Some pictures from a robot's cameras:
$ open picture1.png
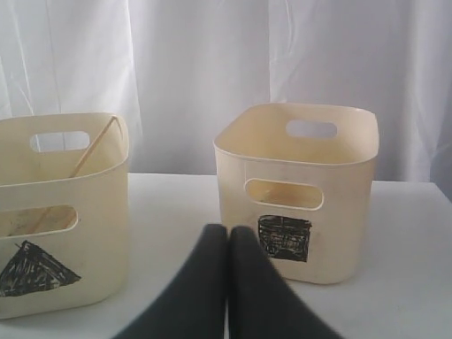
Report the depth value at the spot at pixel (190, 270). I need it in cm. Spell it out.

nine centimetres

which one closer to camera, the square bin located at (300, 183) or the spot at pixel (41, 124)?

the square bin located at (300, 183)

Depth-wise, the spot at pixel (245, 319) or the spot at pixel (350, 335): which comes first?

the spot at pixel (245, 319)

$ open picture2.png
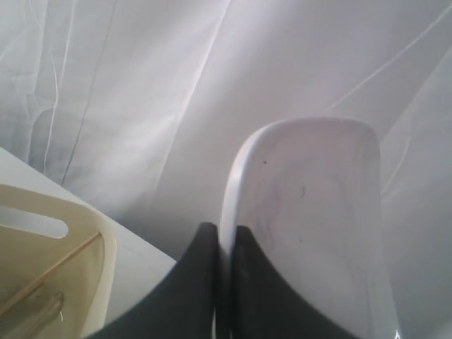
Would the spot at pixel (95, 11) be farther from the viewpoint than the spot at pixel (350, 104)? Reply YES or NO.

YES

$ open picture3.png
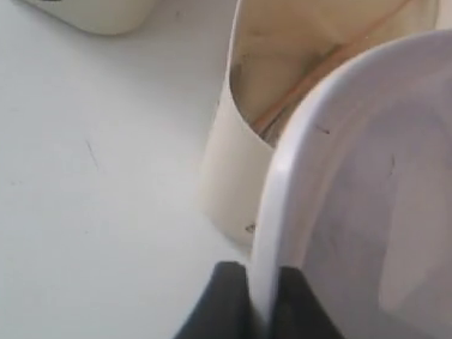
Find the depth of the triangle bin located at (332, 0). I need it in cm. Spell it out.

fifty-four centimetres

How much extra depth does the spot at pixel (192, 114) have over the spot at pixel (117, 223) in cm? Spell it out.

seven centimetres

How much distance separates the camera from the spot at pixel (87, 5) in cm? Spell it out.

fifty centimetres

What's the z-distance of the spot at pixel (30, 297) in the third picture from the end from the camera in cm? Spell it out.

forty-four centimetres

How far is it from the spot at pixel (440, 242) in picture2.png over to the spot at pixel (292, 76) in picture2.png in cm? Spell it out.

twenty-eight centimetres

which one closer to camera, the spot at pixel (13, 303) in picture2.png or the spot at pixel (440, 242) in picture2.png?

the spot at pixel (13, 303) in picture2.png

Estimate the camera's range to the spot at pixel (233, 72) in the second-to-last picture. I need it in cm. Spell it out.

forty-six centimetres

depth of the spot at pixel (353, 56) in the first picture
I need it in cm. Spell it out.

seventy-three centimetres

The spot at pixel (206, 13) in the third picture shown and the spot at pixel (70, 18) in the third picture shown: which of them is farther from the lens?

the spot at pixel (206, 13) in the third picture shown

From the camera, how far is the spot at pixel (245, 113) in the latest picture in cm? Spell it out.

fifty-two centimetres

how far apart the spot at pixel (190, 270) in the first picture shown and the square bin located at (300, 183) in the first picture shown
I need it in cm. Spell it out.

thirty-five centimetres

